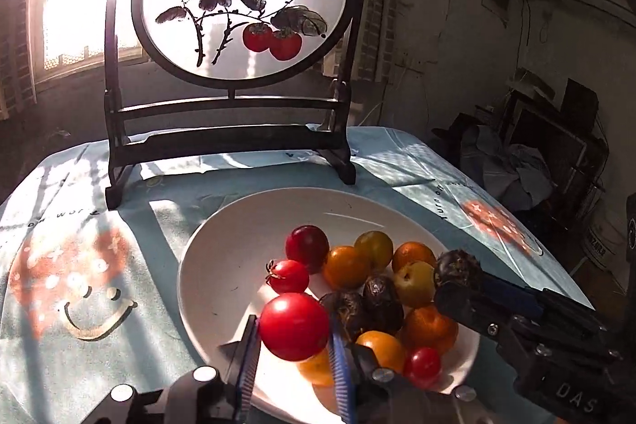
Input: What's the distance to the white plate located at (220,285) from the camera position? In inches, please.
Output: 8.8 inches
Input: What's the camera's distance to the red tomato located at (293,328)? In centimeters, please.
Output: 10.6 centimeters
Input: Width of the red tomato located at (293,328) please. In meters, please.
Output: 0.029 meters
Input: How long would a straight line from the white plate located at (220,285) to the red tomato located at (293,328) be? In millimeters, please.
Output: 131 millimeters
